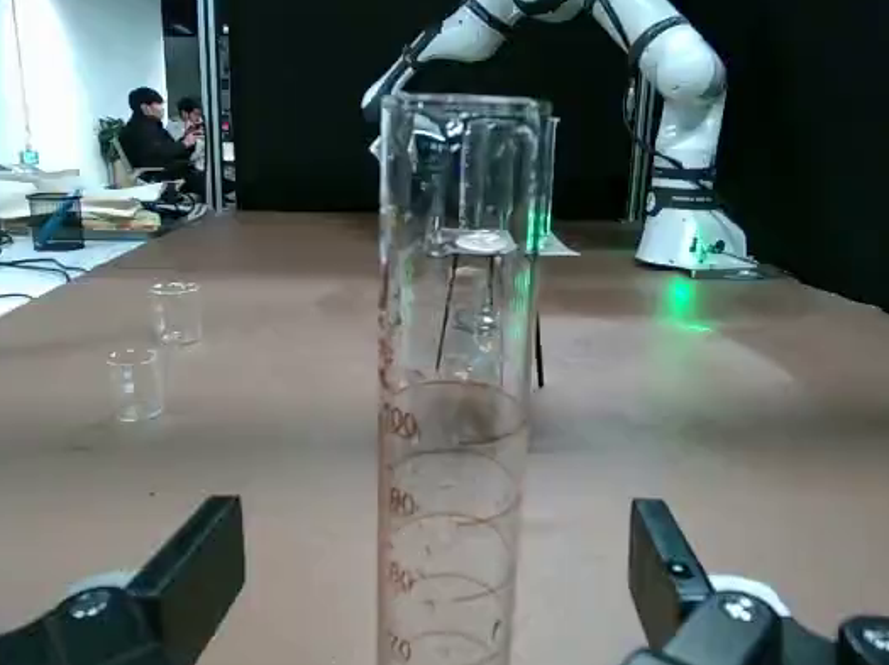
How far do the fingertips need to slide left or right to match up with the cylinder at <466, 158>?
0.7 cm to the right
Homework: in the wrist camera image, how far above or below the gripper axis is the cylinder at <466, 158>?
7.9 cm up
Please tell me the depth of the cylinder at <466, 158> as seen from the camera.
11.4 cm
